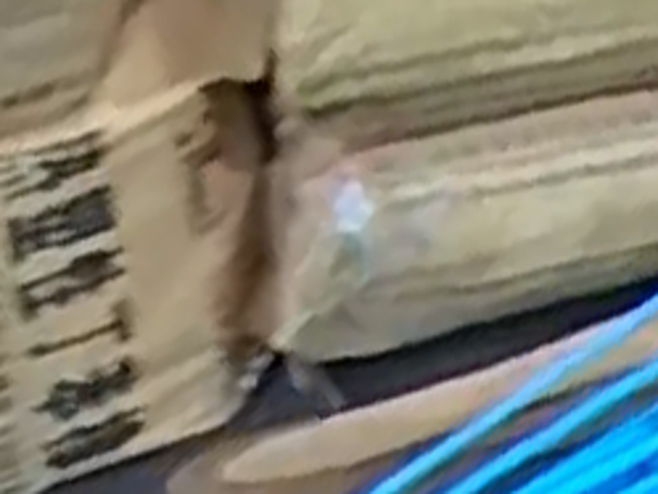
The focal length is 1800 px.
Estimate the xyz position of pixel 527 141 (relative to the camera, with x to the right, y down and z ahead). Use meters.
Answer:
(0.181, -0.097, 1.646)

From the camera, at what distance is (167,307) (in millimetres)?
1606

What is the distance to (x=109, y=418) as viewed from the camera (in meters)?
1.635

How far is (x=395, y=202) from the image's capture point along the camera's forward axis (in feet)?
5.332

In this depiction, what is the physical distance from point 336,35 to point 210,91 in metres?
0.122

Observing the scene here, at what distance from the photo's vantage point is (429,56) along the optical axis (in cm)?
151.3

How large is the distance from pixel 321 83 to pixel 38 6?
0.803 feet

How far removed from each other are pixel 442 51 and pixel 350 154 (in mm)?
140

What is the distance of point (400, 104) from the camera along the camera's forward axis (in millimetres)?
1571

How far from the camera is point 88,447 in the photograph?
164.4 cm

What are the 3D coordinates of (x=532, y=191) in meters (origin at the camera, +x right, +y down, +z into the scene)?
(0.190, -0.052, 1.687)

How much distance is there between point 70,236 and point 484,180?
1.259ft

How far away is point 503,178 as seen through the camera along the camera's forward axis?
5.455 ft

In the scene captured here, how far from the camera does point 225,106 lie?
154.7 cm

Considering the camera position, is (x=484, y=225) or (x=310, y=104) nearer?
(x=310, y=104)

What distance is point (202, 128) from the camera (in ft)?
5.030

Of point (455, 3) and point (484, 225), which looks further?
point (484, 225)

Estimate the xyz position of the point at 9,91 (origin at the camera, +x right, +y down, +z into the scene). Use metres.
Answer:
(-0.245, -0.121, 1.434)

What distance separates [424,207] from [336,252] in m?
0.111

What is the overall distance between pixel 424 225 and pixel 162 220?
24.1 cm
